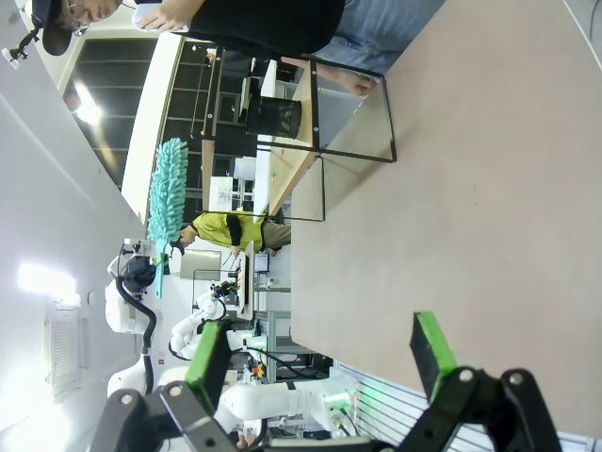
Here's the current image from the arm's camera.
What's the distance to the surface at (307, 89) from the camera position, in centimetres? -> 61 centimetres.
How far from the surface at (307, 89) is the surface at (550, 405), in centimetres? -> 62 centimetres.
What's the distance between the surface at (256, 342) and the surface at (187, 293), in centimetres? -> 326 centimetres.
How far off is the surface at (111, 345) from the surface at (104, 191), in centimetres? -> 198 centimetres.
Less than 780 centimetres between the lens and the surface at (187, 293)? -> Yes.
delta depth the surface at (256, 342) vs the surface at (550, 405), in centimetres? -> 218 centimetres.
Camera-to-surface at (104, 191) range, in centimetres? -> 362 centimetres.
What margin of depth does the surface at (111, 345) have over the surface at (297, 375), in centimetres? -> 127 centimetres.
